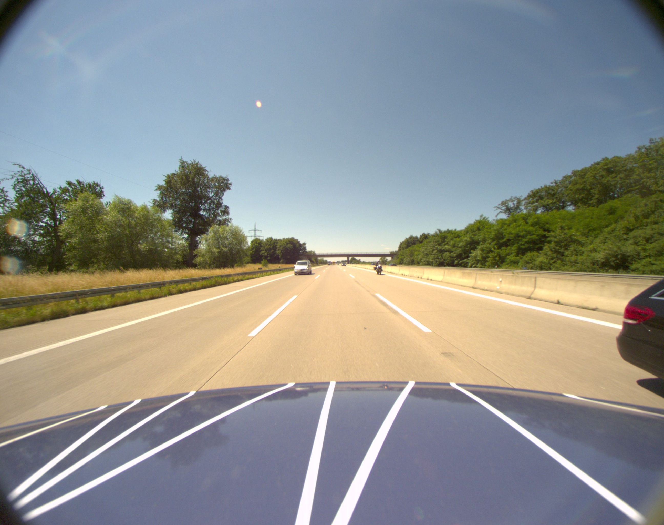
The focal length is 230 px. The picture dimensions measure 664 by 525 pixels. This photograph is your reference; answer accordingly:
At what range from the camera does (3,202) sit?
90.5 ft

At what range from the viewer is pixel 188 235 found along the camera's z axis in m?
47.8

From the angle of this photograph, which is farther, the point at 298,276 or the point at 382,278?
the point at 298,276

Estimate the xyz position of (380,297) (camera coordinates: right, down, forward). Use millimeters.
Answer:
(2127, 1447, 10521)

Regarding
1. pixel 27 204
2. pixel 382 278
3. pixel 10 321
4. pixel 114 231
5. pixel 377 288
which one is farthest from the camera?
pixel 27 204

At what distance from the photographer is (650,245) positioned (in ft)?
73.1

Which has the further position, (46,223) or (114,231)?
(46,223)

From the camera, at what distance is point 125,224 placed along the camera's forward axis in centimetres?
2565

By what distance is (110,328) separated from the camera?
21.2ft

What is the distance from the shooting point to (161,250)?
26282mm

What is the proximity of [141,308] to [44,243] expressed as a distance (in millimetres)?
38309

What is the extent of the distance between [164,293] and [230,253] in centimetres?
2656

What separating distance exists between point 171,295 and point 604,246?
131 feet

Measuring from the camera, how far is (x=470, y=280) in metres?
12.4

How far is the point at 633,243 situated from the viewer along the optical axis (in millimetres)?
24938

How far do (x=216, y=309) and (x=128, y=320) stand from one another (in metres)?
2.50

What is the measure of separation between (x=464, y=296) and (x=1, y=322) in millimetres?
15048

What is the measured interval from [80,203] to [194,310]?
2650 cm

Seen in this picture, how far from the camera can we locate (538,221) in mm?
41399

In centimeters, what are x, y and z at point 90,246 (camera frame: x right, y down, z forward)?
(-2587, -192, 2487)

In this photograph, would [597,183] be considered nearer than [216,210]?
No

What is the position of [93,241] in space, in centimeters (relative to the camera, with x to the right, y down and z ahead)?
(-2438, -235, 2366)

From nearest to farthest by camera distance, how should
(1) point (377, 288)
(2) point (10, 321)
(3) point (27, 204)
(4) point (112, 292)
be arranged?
(2) point (10, 321) → (4) point (112, 292) → (1) point (377, 288) → (3) point (27, 204)
